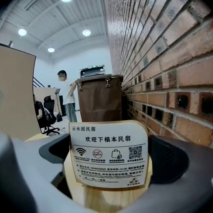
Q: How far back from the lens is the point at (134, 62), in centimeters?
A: 36.3 cm
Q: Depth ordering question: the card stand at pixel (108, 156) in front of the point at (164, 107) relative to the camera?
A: yes
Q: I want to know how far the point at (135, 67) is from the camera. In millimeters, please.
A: 354 mm
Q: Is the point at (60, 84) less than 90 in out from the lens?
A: no
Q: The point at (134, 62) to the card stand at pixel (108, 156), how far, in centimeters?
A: 51.2 cm
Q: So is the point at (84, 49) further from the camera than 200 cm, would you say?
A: yes
